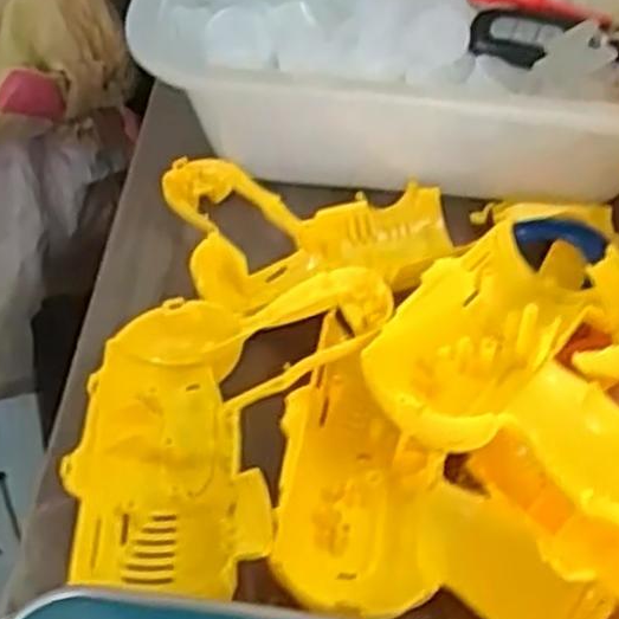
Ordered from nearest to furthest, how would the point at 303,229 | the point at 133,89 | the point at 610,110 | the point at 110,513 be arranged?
the point at 110,513
the point at 610,110
the point at 303,229
the point at 133,89

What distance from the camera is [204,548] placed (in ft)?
1.166

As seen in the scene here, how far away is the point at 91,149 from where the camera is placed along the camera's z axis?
0.788m

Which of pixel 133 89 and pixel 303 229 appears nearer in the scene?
pixel 303 229

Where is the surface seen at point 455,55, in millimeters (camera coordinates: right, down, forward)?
(69, -122, 434)

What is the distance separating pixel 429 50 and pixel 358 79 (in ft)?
0.139

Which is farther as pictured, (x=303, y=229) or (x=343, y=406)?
(x=303, y=229)

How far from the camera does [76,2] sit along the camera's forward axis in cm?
75.4

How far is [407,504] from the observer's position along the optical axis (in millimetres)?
366

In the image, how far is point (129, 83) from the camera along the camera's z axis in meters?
0.784

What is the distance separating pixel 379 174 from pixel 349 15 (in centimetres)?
8.1

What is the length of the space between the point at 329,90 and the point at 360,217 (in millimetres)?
71

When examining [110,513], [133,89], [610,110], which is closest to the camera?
[110,513]

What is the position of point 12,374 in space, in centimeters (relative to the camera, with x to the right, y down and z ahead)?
(-24.3, 5.2, 78.8)

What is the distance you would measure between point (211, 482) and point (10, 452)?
1.324ft

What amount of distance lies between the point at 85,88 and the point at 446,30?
0.390 metres

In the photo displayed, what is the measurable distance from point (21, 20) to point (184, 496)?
500 millimetres

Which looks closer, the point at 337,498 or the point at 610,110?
the point at 337,498

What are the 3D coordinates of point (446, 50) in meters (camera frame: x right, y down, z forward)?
(0.065, -0.124, 0.433)

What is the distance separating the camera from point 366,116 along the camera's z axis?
1.386ft

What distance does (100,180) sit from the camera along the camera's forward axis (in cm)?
81.1

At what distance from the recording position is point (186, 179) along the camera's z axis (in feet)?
1.565

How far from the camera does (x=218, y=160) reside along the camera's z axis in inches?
18.86
